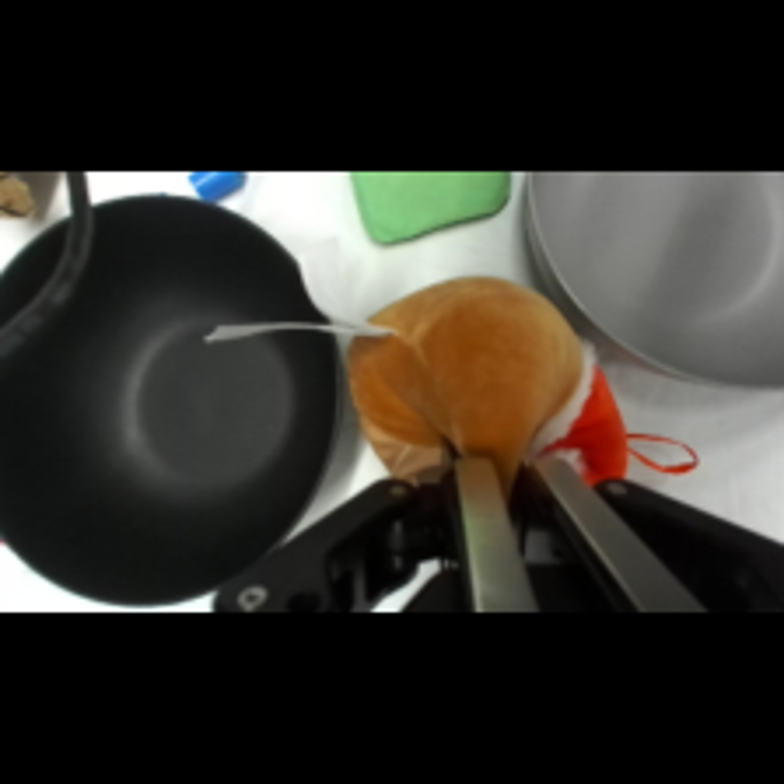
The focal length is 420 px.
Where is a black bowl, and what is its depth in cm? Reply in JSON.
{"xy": [159, 393], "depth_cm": 24.1}
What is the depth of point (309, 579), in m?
0.080
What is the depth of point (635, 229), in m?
0.216
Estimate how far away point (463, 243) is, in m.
0.230
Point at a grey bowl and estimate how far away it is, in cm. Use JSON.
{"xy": [673, 264], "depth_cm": 21.3}
